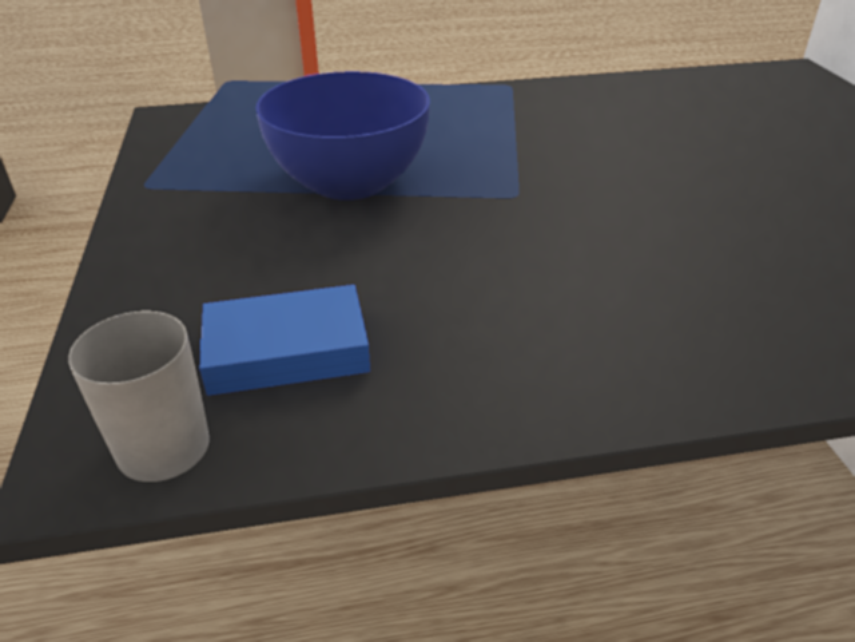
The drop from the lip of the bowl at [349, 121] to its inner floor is 12 cm.
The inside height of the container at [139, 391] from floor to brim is 12 cm.
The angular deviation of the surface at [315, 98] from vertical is 11 degrees.
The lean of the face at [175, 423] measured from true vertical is 3 degrees.
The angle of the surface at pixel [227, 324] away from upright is 90 degrees.
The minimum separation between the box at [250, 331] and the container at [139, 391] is 3 cm.
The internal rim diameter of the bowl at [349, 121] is 23 cm.
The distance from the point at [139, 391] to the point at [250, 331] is 19 cm.
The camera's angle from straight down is 52 degrees.
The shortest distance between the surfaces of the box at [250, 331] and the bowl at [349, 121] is 21 cm.
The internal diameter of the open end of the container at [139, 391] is 9 cm.
